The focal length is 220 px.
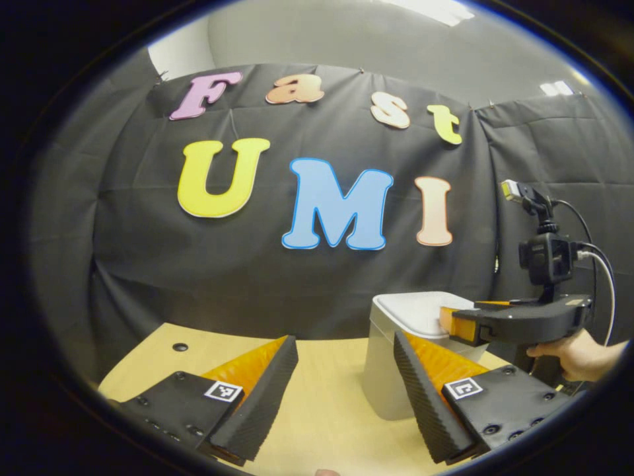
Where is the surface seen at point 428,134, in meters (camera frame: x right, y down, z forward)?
(0.545, -0.602, 0.840)

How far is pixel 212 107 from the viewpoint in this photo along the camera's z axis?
0.70m

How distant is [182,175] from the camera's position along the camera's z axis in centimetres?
66.9

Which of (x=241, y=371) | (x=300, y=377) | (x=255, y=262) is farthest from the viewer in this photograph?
(x=255, y=262)

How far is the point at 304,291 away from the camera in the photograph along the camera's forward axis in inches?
28.81

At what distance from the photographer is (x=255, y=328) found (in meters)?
0.71

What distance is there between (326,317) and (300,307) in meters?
0.11

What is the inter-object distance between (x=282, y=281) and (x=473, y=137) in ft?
4.55

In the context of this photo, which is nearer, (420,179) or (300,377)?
(300,377)

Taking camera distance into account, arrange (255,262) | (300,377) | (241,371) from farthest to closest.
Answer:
(255,262) > (300,377) > (241,371)

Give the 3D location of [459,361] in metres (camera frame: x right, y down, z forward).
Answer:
(0.076, 0.078, 0.078)

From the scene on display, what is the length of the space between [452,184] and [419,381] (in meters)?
1.06

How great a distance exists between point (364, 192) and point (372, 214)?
9.8 centimetres

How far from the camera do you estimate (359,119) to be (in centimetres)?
78.3

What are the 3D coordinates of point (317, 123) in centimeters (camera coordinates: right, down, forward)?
(-1.0, -53.4, 75.5)

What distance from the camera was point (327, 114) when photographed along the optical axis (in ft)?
2.50

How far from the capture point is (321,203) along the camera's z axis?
28.67 inches

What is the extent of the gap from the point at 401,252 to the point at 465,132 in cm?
98.6

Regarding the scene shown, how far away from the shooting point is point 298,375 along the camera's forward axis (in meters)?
0.51

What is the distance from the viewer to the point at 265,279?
71.1 cm

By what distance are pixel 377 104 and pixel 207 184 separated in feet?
2.79

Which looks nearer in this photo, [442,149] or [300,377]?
[300,377]
